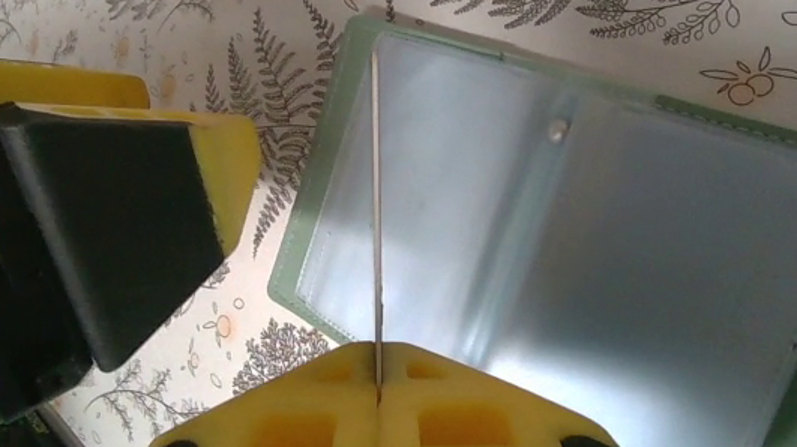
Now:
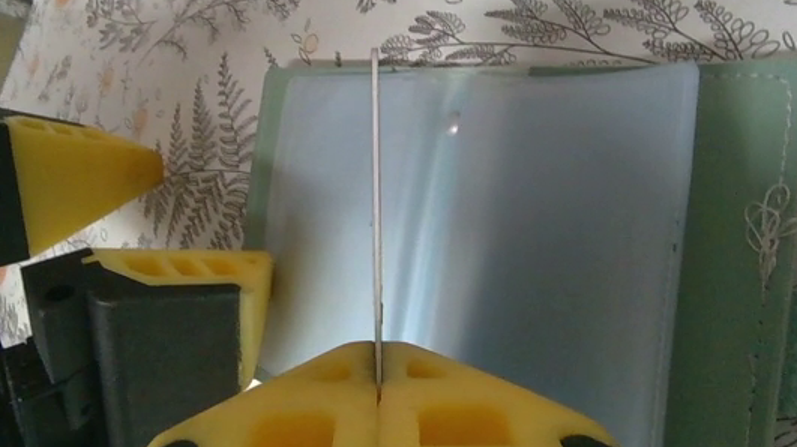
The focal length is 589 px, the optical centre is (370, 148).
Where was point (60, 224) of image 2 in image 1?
hidden
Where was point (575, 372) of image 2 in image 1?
[686, 274]
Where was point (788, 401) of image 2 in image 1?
out of view
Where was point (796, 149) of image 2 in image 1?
out of view
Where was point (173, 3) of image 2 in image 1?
out of view
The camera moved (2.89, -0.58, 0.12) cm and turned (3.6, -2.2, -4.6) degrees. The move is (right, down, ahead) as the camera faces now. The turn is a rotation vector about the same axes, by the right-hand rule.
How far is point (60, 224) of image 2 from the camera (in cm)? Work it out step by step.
In image 1: hidden, so can't triangulate
Estimated depth ≈ 23.6 cm
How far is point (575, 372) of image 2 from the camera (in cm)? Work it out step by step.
In image 1: (686, 274)
Lens distortion: small
Without the rotation = (686, 274) rotated by (-3.6, 2.2, 4.6) degrees = (708, 343)
Disparity in x = 708 - 575 = 133 px
Pixels from centre = 708 - 370 = 338 px
Depth = (focal length · move right - pixels from centre · move ahead) / disparity = (589 · 2.89 - 338 · 0.12) / 133 = (1702.21 - 40.56) / 133 = 1661.65 / 133 = 12.5 cm
